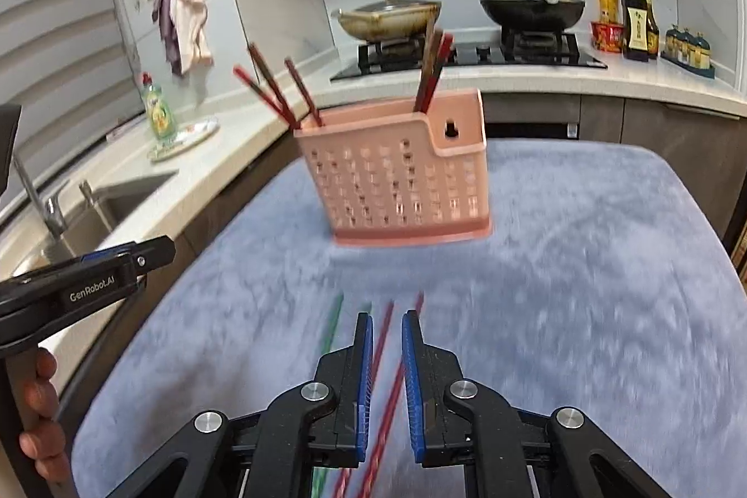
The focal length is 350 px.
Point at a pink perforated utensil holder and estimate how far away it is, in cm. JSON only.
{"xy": [397, 177], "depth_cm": 33.1}
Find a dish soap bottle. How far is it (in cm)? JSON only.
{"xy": [159, 114], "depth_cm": 82.8}
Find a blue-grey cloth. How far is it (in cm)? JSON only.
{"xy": [601, 298], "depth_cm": 26.2}
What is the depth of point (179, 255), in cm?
47.7
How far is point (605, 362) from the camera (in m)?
0.22
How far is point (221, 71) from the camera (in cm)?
82.4
